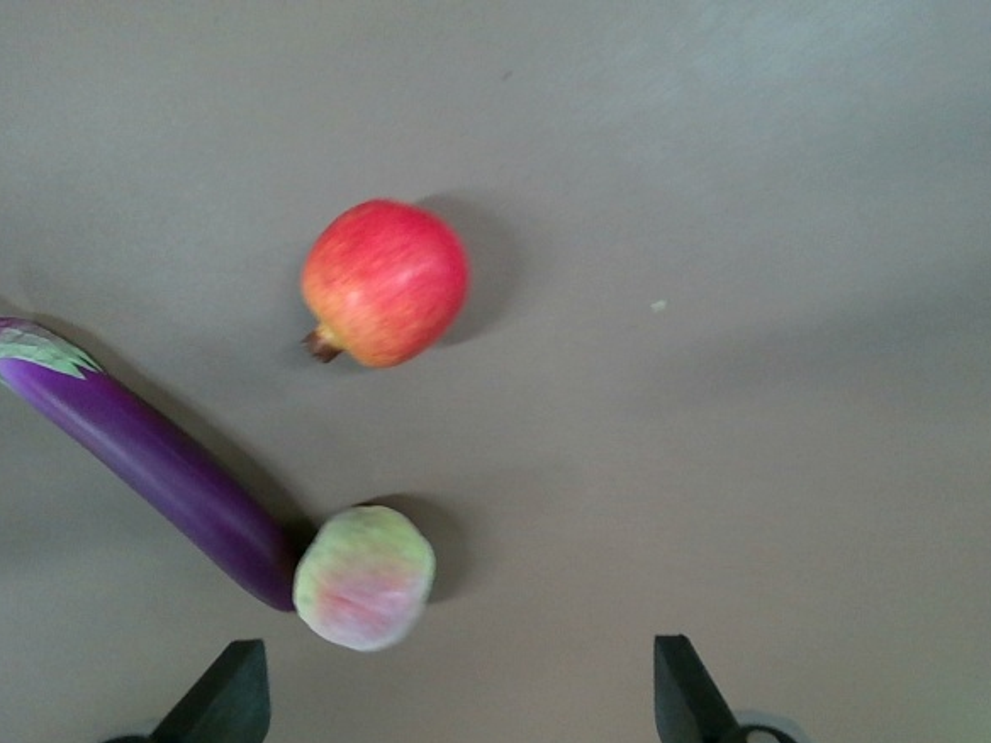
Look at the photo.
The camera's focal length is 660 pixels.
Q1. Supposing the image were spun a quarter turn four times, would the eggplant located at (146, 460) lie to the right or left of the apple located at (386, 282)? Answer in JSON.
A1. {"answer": "left"}

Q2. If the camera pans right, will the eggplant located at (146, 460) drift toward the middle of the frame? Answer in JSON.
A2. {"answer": "no"}

